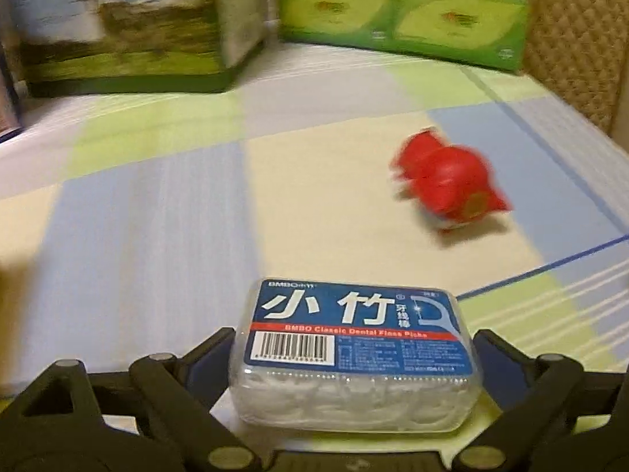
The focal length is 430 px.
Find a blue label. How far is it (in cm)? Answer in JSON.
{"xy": [356, 356], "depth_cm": 12.7}
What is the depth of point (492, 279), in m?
0.21
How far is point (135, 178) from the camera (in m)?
0.27
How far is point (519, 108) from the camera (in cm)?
34.9
